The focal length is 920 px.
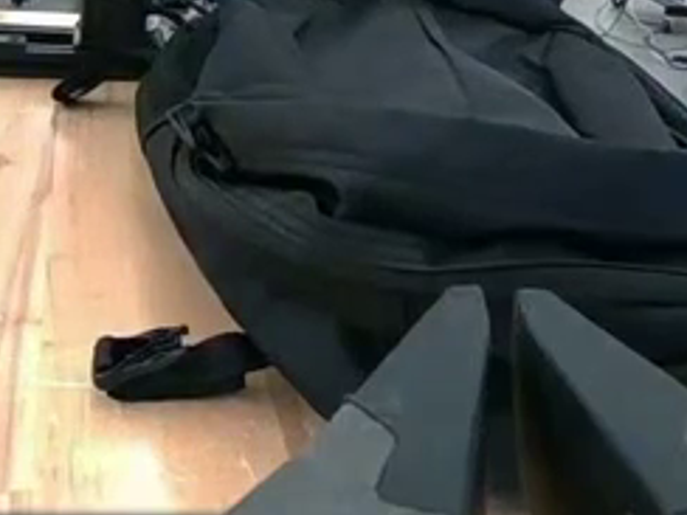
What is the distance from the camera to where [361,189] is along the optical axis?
0.291 metres

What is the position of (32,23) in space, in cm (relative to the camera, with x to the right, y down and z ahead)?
(-24.3, -18.5, 72.8)

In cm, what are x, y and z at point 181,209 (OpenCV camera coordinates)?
(-6.2, -1.9, 36.0)

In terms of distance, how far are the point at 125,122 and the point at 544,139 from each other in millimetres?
387

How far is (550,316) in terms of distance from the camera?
0.312ft

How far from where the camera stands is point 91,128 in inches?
23.54

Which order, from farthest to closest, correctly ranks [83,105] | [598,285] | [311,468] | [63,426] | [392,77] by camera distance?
[83,105] → [392,77] → [63,426] → [598,285] → [311,468]

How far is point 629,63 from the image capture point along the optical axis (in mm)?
541

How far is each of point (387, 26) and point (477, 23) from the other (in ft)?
0.242

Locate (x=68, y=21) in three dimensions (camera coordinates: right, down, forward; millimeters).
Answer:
(-220, -191, 743)

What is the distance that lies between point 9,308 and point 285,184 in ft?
0.520

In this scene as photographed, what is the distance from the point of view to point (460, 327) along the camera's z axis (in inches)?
3.63

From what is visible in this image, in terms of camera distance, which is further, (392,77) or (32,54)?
(32,54)

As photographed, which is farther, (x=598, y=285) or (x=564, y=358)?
(x=598, y=285)

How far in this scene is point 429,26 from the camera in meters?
0.523

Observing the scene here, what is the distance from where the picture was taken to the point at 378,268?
0.289 meters

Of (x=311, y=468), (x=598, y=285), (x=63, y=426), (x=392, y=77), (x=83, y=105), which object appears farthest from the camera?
(x=83, y=105)

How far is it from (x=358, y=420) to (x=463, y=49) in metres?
0.480

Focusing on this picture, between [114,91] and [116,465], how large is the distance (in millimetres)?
387

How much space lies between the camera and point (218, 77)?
1.315ft

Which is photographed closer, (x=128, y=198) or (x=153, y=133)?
(x=153, y=133)

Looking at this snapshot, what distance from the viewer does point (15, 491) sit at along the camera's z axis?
0.317m

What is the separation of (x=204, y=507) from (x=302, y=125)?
0.432 ft
